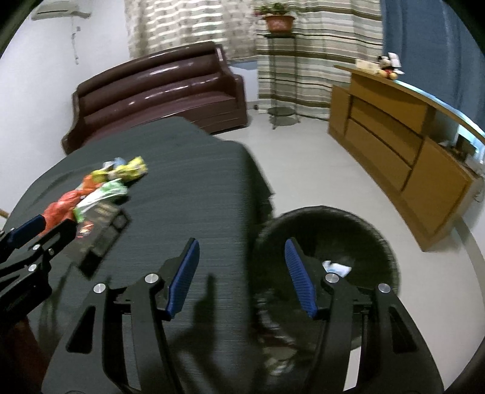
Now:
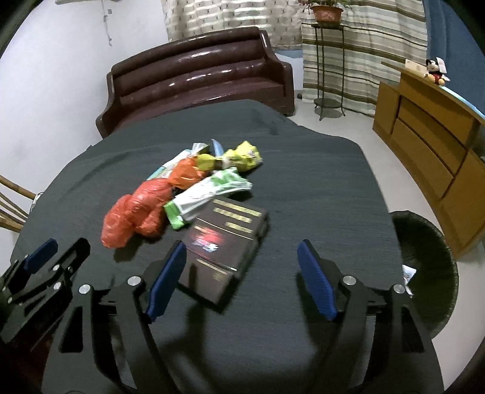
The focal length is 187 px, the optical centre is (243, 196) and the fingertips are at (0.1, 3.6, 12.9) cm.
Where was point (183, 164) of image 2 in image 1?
[87, 179]
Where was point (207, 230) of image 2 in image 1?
[88, 222]
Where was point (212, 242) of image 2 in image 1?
[86, 229]
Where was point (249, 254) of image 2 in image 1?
[104, 240]
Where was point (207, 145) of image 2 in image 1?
[114, 163]
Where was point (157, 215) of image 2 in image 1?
[69, 215]
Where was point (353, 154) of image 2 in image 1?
[231, 154]
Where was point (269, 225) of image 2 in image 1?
[128, 220]
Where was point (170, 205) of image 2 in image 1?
[77, 208]
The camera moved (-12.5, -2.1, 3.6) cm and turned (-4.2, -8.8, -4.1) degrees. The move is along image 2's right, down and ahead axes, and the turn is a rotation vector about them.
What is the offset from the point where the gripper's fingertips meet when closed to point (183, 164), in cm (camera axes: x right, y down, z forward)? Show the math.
In image 1: (87, 179)
Lens distortion: too large to triangulate
Depth by eye ≈ 19.1 cm
Right of the camera ≈ -6.4 cm
Down from the camera ≈ -3.4 cm
From the fingertips = (right, down, depth) − fingertips = (-6.4, -3.4, 19.1) − (0.1, 3.6, 12.9) = (-6.5, -7.0, 6.2) cm
Would closing now pinch that exact spot? no
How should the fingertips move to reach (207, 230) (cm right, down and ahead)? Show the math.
In image 1: (88, 222)
Lens distortion: too large to triangulate
Depth by eye ≈ 14.6 cm
Right of the camera = (x − centre x) × depth ÷ focal length = (207 − 243) × 14.6 ÷ 187 = -2.8 cm
Down from the camera = (y − centre y) × depth ÷ focal length = (230 − 196) × 14.6 ÷ 187 = 2.7 cm
From the fingertips = (right, down, depth) − fingertips = (-2.8, 2.7, 14.6) − (0.1, 3.6, 12.9) = (-2.9, -0.9, 1.7) cm
Would closing now pinch that exact spot? no
